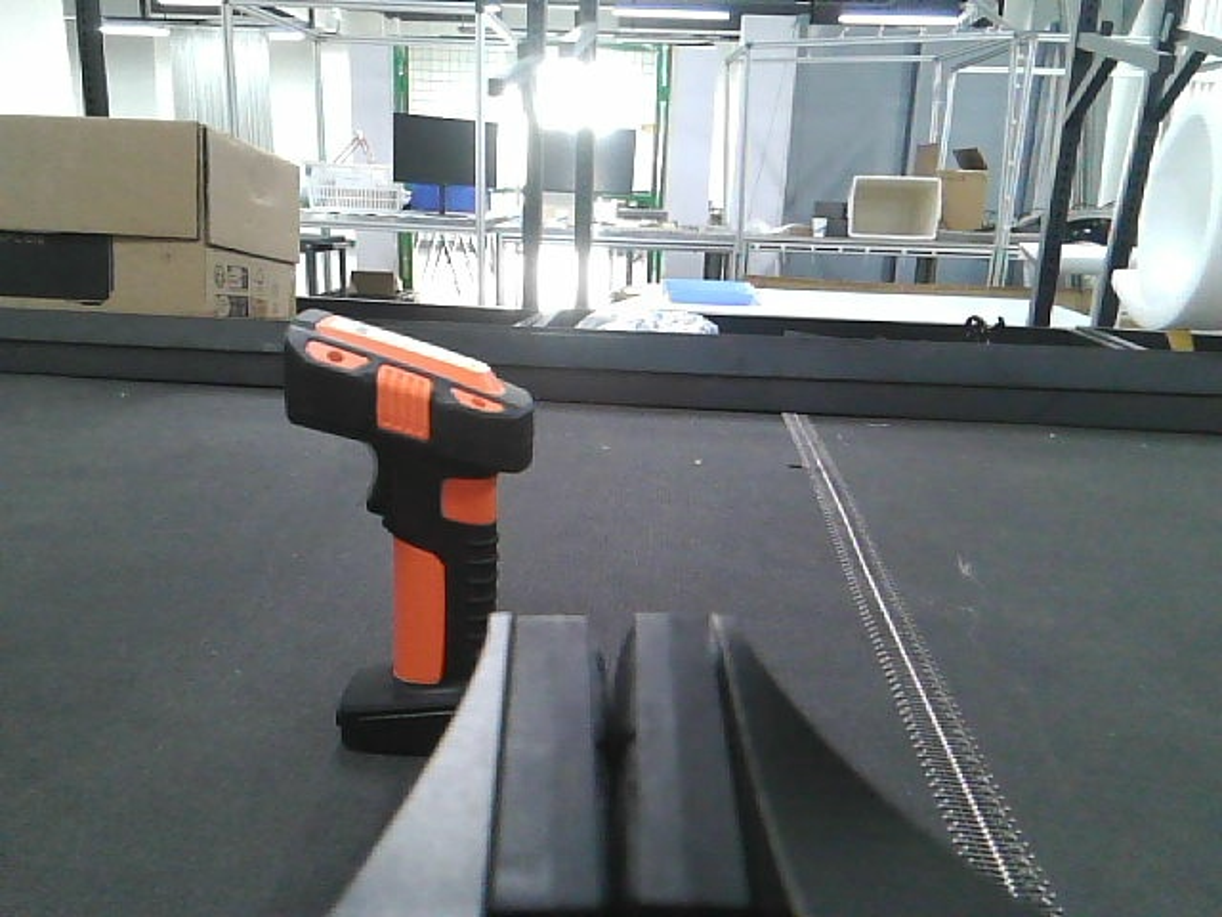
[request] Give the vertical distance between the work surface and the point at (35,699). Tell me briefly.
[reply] The point at (35,699) is 0.0 cm above the work surface.
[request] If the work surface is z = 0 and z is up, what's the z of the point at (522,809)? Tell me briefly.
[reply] Measured up from the work surface, the point at (522,809) is at 19.3 cm.
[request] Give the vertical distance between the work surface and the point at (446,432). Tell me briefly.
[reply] Relative to the work surface, the height of the point at (446,432) is 14.7 cm.
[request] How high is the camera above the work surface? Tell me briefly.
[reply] The lens's height over the work surface is 24.7 cm.
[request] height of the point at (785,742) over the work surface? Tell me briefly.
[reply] The point at (785,742) is 19.5 cm above the work surface.
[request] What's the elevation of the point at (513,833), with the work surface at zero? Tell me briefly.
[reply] Measured up from the work surface, the point at (513,833) is at 19.3 cm.
